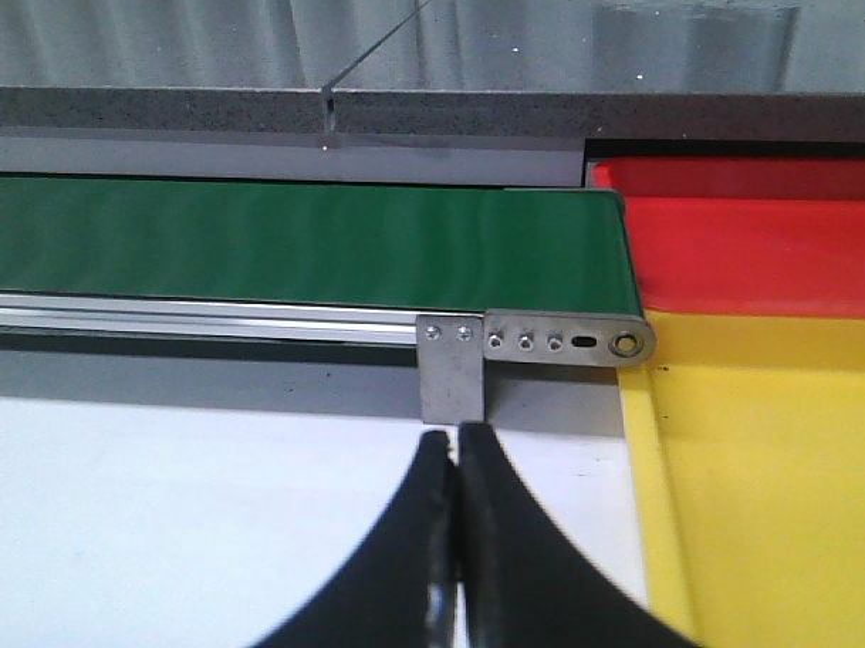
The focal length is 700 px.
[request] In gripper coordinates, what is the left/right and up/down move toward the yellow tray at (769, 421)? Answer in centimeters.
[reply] Right by 16.0 cm, down by 12.0 cm
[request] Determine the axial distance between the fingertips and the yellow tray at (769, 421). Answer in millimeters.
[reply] Approximately 220 mm
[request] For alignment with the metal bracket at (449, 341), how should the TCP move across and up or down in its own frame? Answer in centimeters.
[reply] Left by 0.5 cm, down by 7.4 cm
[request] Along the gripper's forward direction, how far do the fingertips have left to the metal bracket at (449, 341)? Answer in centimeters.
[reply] Approximately 21.6 cm
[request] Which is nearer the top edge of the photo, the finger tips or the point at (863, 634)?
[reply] The finger tips
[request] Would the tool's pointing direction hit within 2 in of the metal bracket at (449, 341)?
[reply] No
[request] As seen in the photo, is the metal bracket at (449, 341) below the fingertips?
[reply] No
